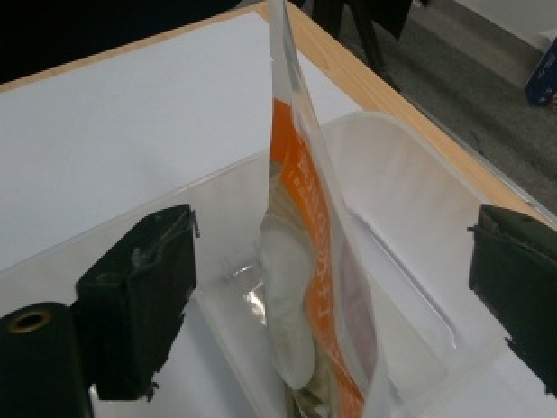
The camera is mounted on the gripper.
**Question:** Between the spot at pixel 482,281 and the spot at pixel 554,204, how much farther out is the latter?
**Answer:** The depth gap between the spot at pixel 482,281 and the farther spot at pixel 554,204 is 37.9in.

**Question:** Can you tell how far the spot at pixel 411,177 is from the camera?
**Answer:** The estimated depth of the spot at pixel 411,177 from the camera is 8.9in.

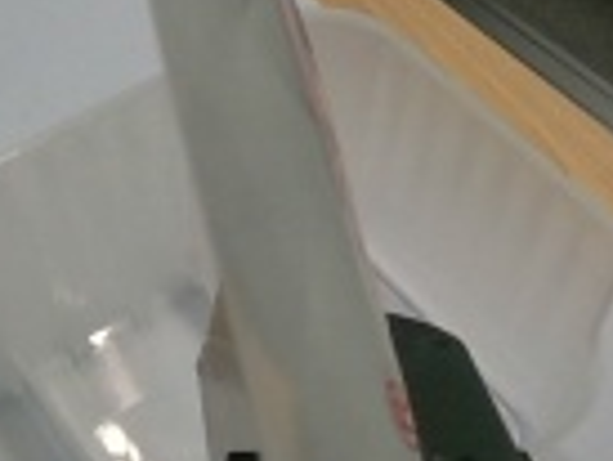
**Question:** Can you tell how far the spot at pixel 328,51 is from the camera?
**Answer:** The estimated depth of the spot at pixel 328,51 from the camera is 12.5in.

